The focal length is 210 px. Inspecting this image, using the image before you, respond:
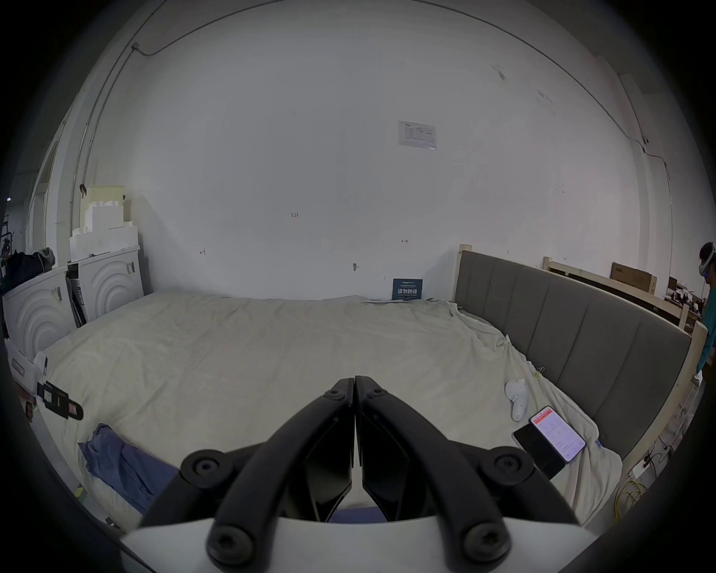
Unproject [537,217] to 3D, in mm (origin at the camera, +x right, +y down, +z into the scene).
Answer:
(1291, -505, 1118)

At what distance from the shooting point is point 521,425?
0.317 meters

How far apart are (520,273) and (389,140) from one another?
37.30 inches

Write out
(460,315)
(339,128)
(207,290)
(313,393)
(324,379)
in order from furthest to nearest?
(207,290)
(339,128)
(460,315)
(324,379)
(313,393)

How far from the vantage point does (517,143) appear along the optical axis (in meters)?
0.975

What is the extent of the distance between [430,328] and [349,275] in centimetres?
56.5

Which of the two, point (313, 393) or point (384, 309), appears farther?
point (384, 309)

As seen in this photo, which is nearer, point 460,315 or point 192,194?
point 460,315

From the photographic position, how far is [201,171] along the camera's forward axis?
0.972 metres

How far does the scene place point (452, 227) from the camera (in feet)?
3.732

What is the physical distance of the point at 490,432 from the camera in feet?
1.070

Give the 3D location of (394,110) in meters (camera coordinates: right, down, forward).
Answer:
(0.211, -1.024, 0.936)

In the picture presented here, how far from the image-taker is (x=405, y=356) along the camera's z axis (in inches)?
24.15

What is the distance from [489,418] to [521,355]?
0.941ft

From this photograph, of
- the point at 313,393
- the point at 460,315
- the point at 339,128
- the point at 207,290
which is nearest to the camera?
the point at 313,393

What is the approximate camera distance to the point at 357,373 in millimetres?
540

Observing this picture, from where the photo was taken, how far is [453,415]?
1.270ft

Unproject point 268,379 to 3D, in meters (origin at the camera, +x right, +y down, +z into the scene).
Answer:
(-0.236, 0.241, 0.491)

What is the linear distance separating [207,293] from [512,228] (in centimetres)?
207.1

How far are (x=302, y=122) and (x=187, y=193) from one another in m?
0.869

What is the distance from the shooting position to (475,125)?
0.954m

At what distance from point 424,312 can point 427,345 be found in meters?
0.320

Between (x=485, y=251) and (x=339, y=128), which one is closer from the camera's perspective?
(x=339, y=128)
